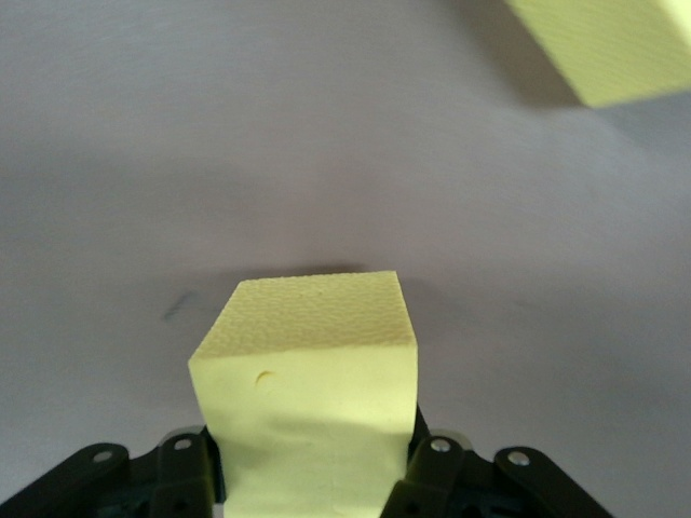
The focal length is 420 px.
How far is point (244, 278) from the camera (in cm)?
18.4
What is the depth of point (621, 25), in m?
0.124
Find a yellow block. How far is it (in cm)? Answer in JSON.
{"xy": [303, 369], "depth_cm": 10.8}
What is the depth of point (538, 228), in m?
0.182
